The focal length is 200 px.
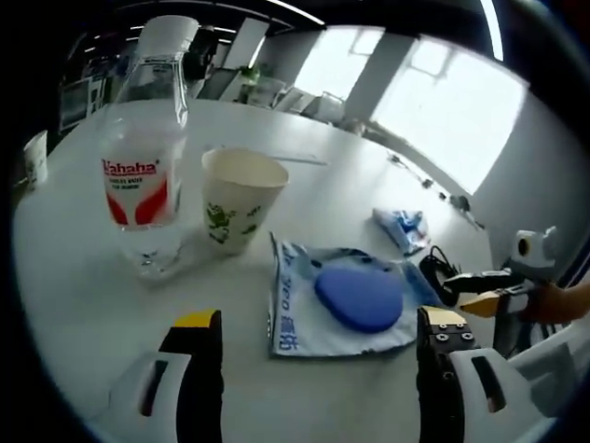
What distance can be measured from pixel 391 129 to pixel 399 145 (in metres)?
0.270

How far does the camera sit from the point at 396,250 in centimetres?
28.8

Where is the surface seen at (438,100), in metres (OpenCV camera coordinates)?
(1.721, -1.544, 1.616)

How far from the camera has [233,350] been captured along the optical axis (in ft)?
0.376

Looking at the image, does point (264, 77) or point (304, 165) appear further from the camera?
point (264, 77)

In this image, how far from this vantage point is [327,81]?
2993mm

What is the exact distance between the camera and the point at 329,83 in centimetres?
296.7

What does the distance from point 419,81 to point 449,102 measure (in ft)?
1.684

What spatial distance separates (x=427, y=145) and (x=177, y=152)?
2614 millimetres

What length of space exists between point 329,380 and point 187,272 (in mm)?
145

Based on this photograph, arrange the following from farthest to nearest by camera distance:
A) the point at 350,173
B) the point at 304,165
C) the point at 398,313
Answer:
1. the point at 350,173
2. the point at 304,165
3. the point at 398,313

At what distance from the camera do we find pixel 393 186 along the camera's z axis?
0.579m

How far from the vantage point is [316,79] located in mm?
3185

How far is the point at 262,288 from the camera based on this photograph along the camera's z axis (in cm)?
16.5

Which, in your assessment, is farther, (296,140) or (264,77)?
(264,77)

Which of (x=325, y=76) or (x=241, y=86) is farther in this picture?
(x=325, y=76)

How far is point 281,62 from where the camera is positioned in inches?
151.02

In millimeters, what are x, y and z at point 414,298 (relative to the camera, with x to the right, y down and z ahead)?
(147, 96, 200)

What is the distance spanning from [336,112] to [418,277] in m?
2.361

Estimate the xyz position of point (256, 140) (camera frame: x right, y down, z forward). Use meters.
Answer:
(-0.094, -0.193, 0.440)

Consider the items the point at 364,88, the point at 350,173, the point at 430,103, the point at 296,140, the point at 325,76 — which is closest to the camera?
the point at 350,173

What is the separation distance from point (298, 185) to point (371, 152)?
76.1cm

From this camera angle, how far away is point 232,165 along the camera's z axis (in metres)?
0.165
